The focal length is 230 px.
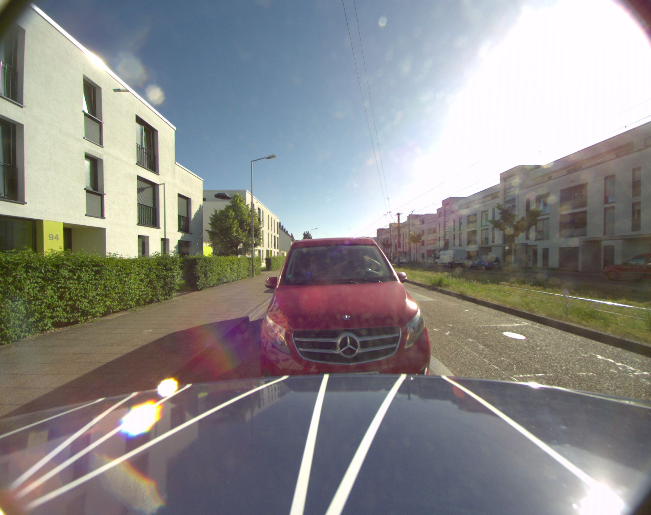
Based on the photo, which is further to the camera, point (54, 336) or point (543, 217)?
point (543, 217)

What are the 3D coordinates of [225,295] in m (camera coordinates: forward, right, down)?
(9.30, -4.13, 1.46)

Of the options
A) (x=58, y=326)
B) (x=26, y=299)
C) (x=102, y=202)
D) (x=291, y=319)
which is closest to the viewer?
(x=291, y=319)

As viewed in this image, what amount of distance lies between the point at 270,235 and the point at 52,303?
33.8m

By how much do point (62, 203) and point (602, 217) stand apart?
120 feet

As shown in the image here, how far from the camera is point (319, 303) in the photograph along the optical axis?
266cm

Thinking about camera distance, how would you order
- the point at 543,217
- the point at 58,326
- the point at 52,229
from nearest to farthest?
the point at 58,326 → the point at 52,229 → the point at 543,217

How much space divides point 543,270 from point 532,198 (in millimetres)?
10850

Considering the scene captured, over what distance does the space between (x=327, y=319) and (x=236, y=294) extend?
8.30m

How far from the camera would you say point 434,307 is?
23.4ft

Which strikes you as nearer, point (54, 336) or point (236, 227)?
point (54, 336)

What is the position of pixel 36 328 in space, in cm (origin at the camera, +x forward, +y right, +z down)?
(416, -528, 123)

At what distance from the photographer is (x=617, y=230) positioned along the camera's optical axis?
64.8ft

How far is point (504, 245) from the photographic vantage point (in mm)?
28010

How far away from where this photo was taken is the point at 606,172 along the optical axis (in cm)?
2055

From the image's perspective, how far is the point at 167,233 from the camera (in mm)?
12836

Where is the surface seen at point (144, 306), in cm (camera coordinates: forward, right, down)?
(670, -535, 135)

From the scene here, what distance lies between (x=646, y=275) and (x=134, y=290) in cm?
2384

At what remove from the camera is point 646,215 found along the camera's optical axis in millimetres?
18038

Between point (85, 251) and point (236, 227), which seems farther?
point (236, 227)

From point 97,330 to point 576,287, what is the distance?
61.6ft

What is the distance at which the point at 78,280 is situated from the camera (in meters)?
4.84

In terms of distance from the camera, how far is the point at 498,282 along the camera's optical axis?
515 inches
